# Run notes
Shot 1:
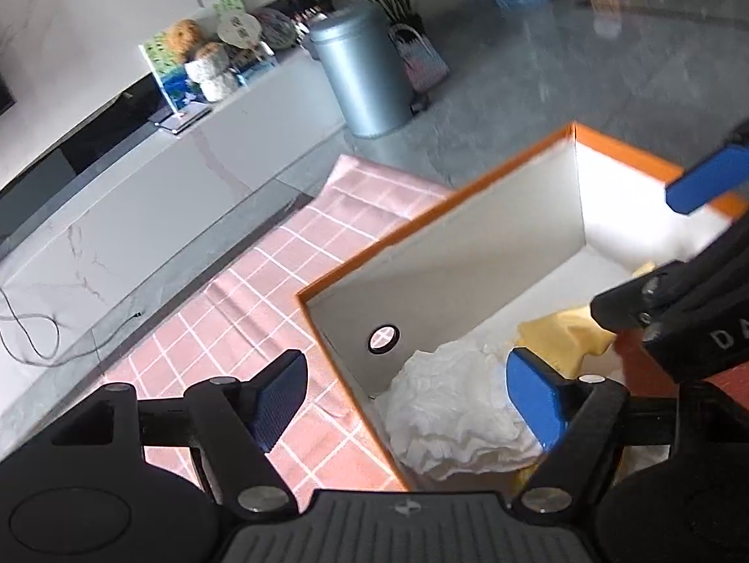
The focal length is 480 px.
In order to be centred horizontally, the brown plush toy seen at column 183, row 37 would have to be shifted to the right.
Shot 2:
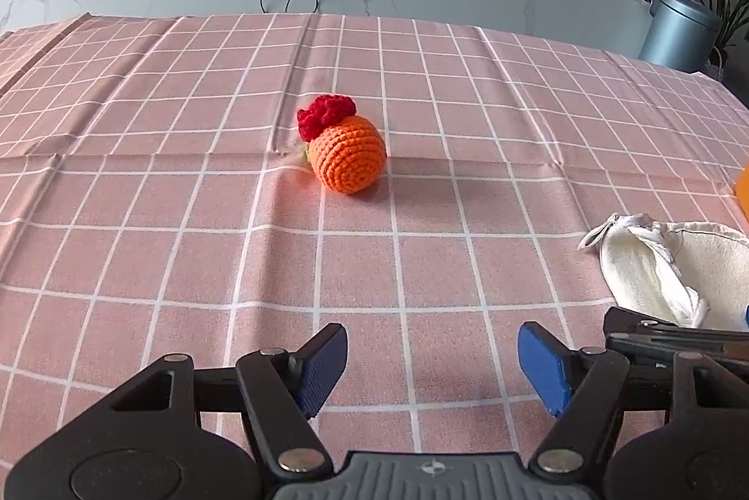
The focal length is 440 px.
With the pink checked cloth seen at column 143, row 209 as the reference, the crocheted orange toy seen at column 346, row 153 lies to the right in the picture.
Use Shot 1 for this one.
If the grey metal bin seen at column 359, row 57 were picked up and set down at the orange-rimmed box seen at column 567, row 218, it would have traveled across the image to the right.
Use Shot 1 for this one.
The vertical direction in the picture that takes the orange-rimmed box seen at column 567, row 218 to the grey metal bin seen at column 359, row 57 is up.
